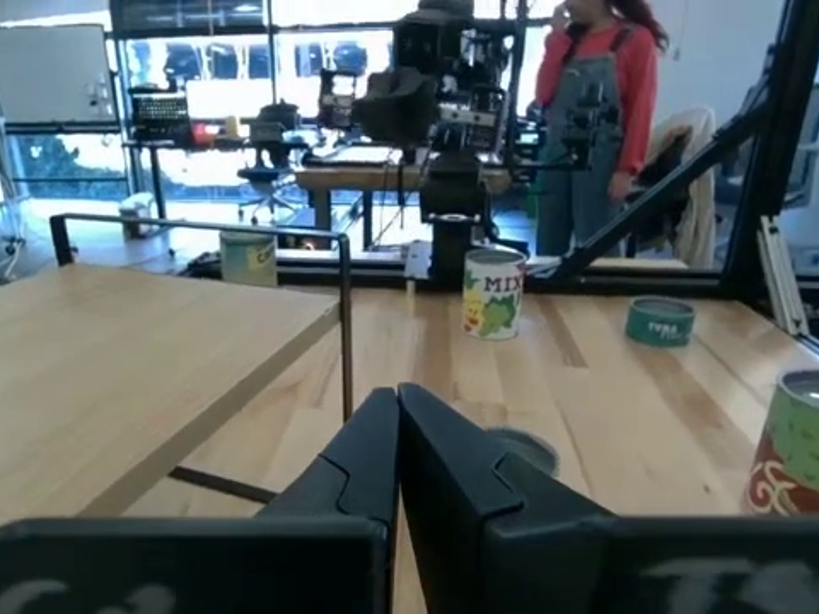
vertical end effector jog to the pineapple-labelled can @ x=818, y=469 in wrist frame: Down: 5.1 inches.
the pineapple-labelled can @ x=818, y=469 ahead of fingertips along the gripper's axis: 6.3 inches.
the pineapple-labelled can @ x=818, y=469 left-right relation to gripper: Right.
